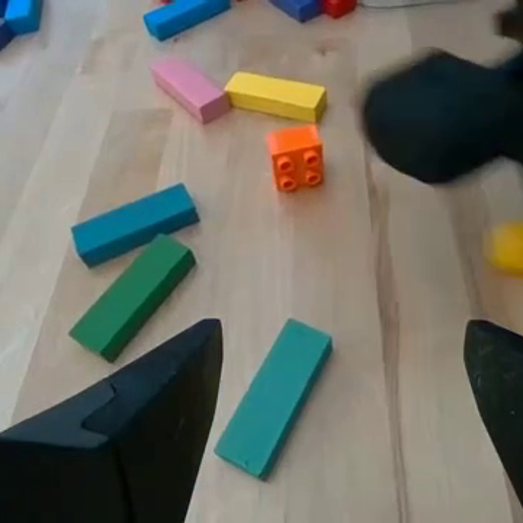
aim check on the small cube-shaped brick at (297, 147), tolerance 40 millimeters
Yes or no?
Yes.
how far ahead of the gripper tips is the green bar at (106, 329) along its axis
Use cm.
Approximately 12.0 centimeters.
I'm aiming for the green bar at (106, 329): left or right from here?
Left.
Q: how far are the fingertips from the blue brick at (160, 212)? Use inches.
Approximately 8.0 inches.
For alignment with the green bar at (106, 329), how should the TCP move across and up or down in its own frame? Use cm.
Left by 11.0 centimeters / down by 5.8 centimeters.
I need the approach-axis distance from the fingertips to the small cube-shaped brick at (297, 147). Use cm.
Approximately 19.1 centimeters.
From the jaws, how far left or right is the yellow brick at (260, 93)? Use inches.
Left by 1.5 inches.
